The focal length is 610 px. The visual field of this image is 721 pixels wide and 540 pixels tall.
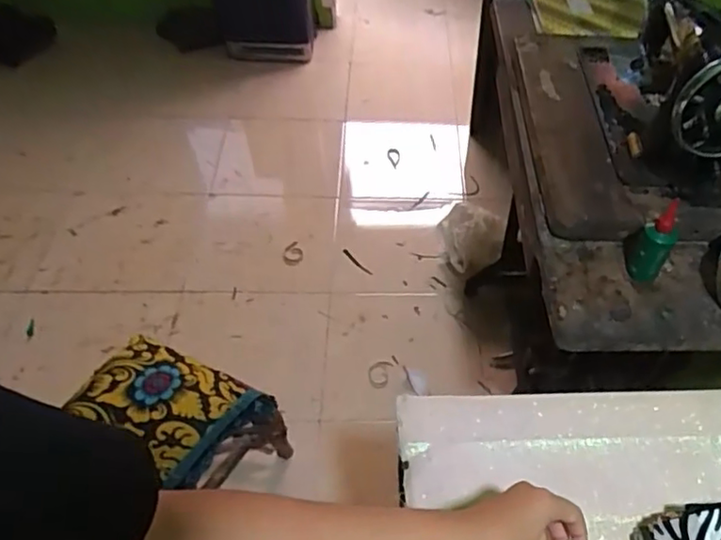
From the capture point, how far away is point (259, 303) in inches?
68.02

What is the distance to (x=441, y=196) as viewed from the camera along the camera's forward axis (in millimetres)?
2079

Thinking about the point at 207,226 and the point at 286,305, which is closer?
the point at 286,305

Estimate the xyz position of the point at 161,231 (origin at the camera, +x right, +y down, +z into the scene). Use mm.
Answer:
(-564, -101, 1906)

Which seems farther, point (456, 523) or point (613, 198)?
point (613, 198)

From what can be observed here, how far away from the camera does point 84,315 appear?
173.8cm

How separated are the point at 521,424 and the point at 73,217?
165.5 cm

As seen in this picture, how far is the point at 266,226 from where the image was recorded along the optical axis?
1951 millimetres

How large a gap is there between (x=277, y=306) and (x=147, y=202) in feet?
1.90

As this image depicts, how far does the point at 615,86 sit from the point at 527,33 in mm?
209

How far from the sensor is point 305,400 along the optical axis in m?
1.56

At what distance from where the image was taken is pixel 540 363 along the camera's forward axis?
1.06 meters

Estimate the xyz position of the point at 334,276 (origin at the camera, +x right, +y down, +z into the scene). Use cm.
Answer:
(-6.7, 2.3, 180.6)

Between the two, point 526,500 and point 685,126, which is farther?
point 685,126

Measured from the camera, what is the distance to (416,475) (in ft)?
1.98

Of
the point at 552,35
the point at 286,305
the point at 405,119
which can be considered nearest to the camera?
the point at 552,35

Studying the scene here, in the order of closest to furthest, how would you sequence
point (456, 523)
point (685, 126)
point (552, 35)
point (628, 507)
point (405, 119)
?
point (456, 523) → point (628, 507) → point (685, 126) → point (552, 35) → point (405, 119)

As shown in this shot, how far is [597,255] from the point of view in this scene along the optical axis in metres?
0.80

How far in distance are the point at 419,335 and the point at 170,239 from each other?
0.79 metres

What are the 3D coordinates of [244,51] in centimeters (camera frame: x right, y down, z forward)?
(-42.0, -81.6, 251.0)

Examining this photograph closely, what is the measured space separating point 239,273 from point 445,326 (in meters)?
0.60

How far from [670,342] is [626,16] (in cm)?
74.3

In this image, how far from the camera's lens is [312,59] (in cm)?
258.9
